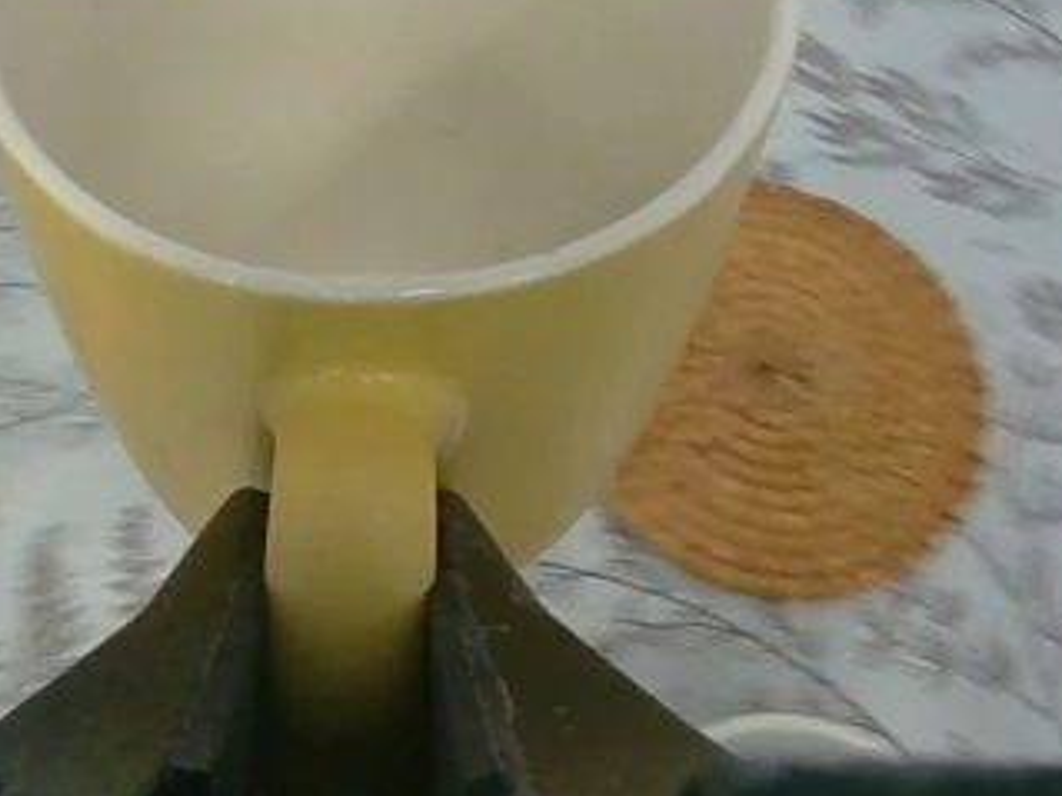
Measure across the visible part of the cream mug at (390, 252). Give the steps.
True size ≈ 7.1 cm
Endpoints: (91, 376), (781, 92)
Size in the image = sqrt((781 - 91)^2 + (376 - 92)^2) = 746 px
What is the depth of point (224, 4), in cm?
17.1
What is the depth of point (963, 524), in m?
0.34
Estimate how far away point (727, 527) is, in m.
0.33
